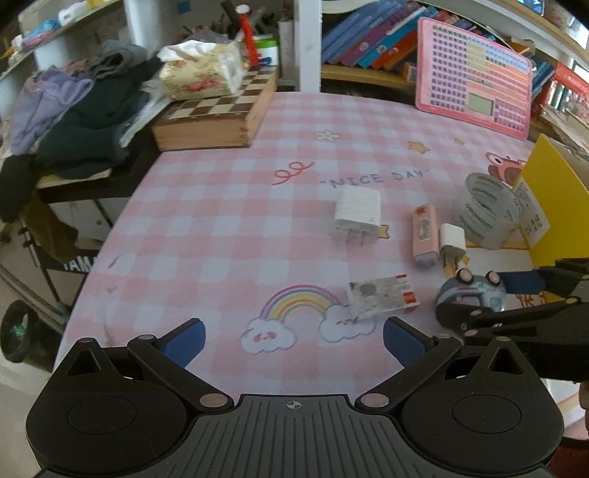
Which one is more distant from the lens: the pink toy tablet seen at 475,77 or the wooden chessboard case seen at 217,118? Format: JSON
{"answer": "pink toy tablet"}
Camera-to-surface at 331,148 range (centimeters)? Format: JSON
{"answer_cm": 36}
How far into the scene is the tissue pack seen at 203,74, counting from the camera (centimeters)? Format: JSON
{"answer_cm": 32}
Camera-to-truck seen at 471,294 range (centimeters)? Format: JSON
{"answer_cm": 18}
